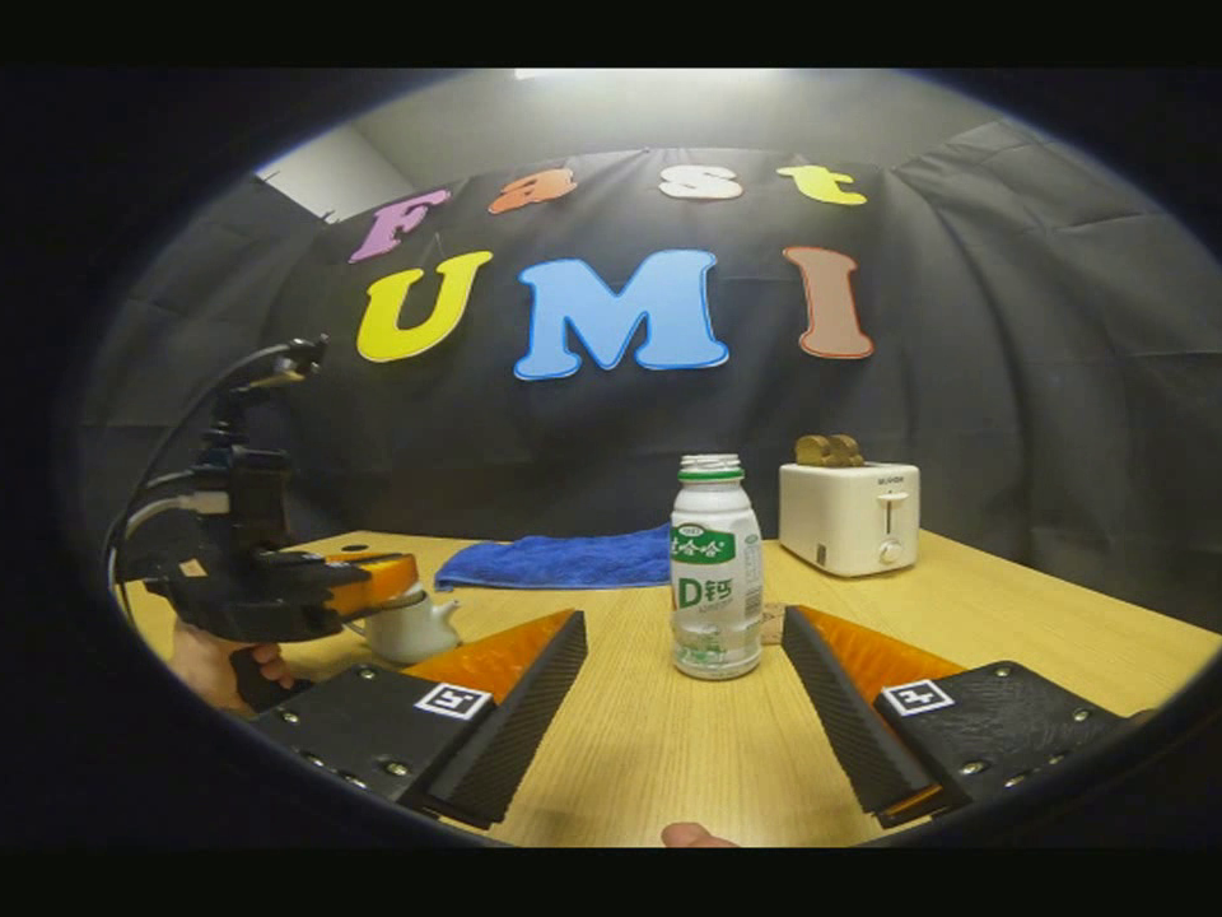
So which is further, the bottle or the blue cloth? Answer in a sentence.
Of the two, the bottle and the blue cloth, the farther is the blue cloth.
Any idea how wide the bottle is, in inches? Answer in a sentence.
The bottle is approximately 2 in in width.
